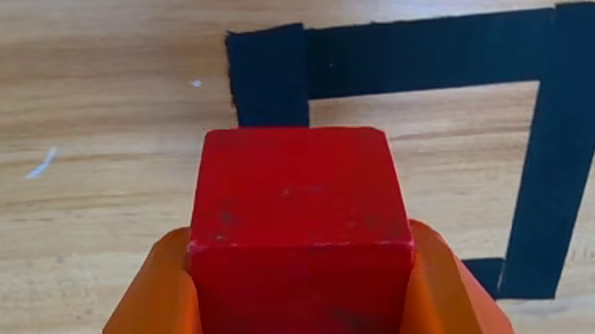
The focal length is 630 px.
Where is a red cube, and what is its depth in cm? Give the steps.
Position in the image: (299, 250)
Edges: (189, 256), (413, 256)
Apparent size = 413 - 189 = 224 px
Actual size: about 4.0 cm
Depth = focal length * actual size / apparent size = 630 * 4.0 / 224 = 11.2 cm
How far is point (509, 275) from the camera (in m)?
0.210
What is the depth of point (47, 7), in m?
0.158
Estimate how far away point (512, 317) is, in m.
0.221
